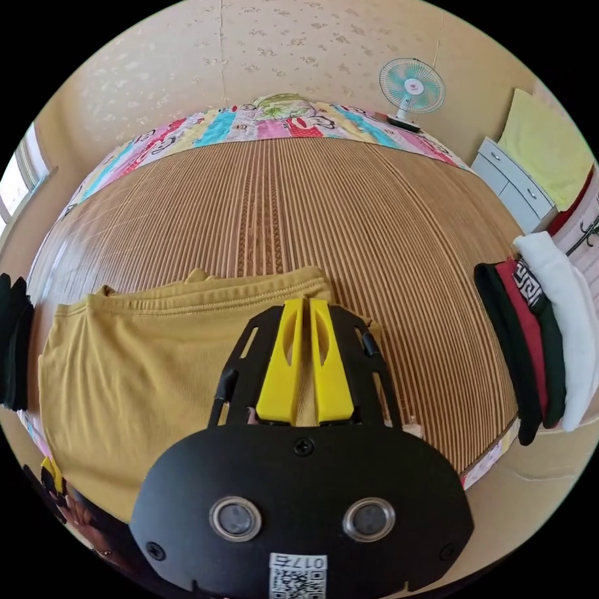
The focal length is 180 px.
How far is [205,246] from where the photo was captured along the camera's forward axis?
0.28 meters

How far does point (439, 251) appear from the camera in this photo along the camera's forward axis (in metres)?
0.31

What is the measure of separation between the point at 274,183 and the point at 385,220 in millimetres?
255

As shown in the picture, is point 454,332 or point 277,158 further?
point 277,158

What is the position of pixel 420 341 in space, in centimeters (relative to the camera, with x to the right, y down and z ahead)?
(17.6, 6.0, 22.8)

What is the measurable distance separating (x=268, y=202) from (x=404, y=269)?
0.28 meters

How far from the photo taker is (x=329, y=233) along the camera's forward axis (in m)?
0.30

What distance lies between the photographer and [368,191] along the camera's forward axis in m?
0.38

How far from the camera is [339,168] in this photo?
1.365 feet

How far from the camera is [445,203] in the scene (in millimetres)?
399

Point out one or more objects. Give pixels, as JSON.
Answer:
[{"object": "fan", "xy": [413, 87]}, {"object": "shirt", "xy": [140, 377]}]

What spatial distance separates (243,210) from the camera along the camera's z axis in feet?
1.06

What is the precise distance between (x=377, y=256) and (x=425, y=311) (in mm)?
120

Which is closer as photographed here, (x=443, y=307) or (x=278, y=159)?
(x=443, y=307)

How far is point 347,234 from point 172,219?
0.35m

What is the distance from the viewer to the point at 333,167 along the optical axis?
1.364 ft

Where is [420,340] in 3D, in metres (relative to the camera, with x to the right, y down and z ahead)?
(0.178, 0.059, 0.229)

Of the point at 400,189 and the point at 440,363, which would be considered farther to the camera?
the point at 400,189
